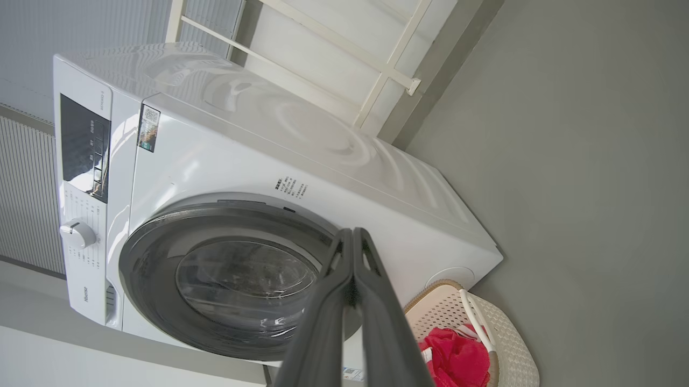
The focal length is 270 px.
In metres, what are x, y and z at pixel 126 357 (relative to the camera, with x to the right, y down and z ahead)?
(-1.233, 0.824, 1.478)

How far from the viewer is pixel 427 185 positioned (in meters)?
0.702

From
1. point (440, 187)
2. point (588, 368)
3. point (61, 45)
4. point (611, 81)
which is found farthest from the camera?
point (61, 45)

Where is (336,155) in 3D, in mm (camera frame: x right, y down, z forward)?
(-12, -122, 542)

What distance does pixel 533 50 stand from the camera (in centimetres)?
71.7

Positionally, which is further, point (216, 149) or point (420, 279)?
point (420, 279)

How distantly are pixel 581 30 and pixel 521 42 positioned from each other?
0.688ft

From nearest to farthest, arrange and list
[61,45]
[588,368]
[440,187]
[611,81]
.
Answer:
[588,368]
[611,81]
[440,187]
[61,45]

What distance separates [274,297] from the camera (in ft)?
2.182

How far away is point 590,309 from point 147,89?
75.1 centimetres

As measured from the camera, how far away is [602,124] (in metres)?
0.477

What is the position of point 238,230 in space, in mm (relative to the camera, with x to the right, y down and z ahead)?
(-177, 27, 456)

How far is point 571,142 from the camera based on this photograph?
0.524 meters

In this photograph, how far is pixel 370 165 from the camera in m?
0.602

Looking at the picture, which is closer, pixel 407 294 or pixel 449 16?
pixel 407 294

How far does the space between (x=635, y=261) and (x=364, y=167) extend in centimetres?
46.6

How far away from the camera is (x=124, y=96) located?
34.9cm

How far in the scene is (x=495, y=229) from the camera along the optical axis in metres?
0.627

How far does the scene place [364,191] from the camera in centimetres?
46.6

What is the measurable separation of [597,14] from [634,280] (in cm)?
61.0

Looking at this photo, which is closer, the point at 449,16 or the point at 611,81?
the point at 611,81

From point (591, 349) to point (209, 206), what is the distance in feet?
2.039

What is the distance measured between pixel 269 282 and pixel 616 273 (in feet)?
2.114
